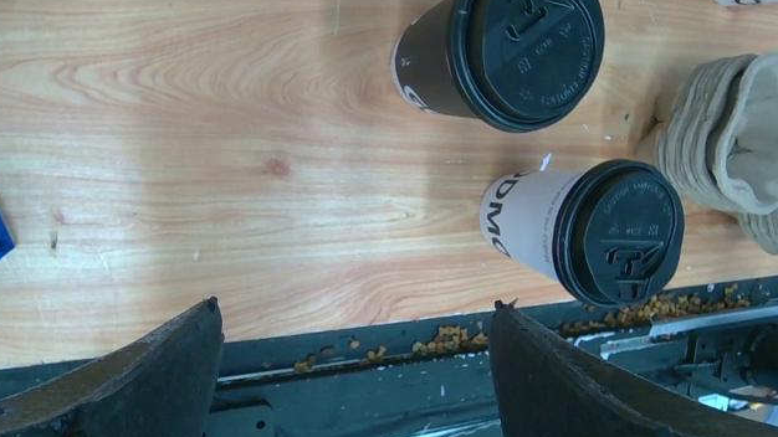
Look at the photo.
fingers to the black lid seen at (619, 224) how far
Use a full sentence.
The Euclidean distance from the gripper fingertips to the black lid seen at (619, 224) is 0.220 m.
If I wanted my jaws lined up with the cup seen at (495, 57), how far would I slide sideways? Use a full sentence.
To line the gripper up with the cup seen at (495, 57), it needs to move 0.066 m to the right.
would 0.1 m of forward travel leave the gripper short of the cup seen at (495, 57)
yes
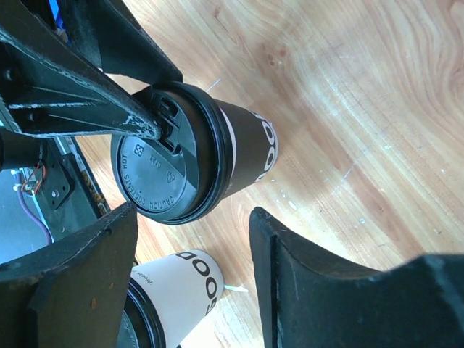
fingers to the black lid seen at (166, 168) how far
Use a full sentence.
The Euclidean distance from the gripper fingertips to the black lid seen at (166, 168) is 0.041 m.
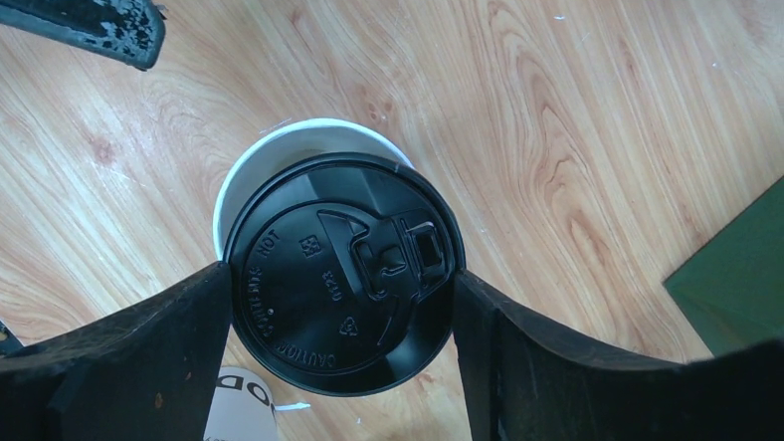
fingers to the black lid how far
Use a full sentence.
The Euclidean distance from the gripper fingertips to the black lid is 0.013 m.
